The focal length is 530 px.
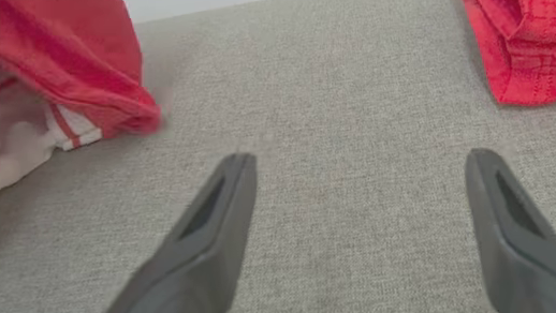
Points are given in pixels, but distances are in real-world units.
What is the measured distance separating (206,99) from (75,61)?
0.069 m

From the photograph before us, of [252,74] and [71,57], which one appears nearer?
[71,57]

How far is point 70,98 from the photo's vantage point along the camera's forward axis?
247mm

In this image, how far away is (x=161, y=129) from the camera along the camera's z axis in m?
0.286

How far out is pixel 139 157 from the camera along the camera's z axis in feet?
0.888

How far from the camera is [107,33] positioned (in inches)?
10.47

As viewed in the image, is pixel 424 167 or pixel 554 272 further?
pixel 424 167

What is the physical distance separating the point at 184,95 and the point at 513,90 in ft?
0.589

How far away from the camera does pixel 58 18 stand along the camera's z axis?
9.66 inches

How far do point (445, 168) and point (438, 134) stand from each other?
0.073 ft

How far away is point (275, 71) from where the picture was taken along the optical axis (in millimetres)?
308

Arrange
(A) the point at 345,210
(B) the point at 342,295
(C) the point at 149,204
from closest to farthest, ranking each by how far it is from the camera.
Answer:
(B) the point at 342,295 → (A) the point at 345,210 → (C) the point at 149,204

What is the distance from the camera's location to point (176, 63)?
1.146 feet

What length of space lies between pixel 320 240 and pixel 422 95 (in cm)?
9.6

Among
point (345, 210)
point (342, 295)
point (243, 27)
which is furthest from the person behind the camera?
point (243, 27)

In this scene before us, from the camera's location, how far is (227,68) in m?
0.326

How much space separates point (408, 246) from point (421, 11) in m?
0.197

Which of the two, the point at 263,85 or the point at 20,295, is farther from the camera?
the point at 263,85

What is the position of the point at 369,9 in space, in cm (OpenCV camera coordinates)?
(6.3, -10.1, 35.3)

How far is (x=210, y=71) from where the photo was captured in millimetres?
328

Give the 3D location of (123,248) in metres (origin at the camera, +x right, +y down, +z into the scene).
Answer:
(-0.060, 0.037, 0.226)

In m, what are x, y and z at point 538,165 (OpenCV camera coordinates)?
(0.104, 0.004, 0.196)

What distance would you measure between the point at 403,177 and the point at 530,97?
7.1cm
